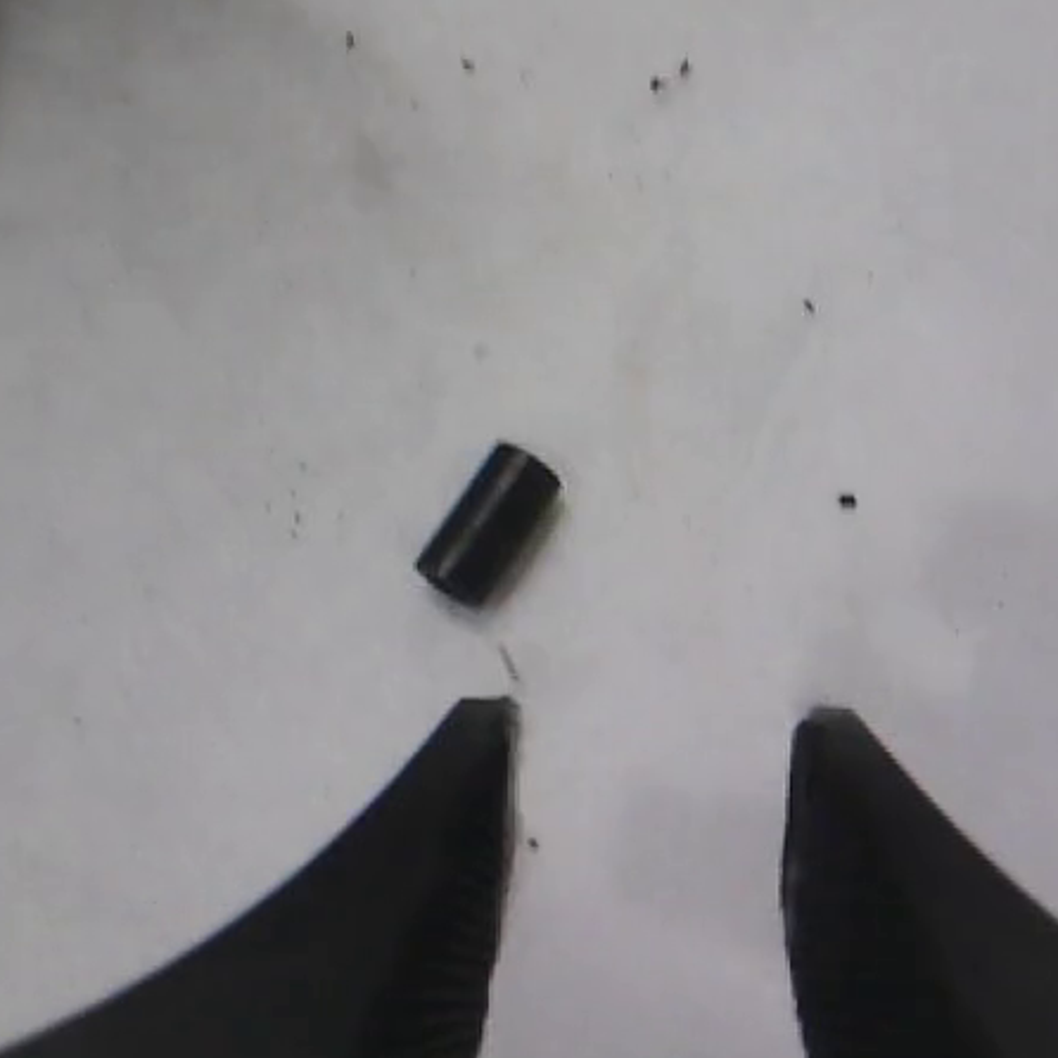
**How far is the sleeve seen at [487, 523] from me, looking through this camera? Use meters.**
0.260 m

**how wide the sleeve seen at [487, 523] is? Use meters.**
0.019 m

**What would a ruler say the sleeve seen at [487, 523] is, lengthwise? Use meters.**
0.037 m

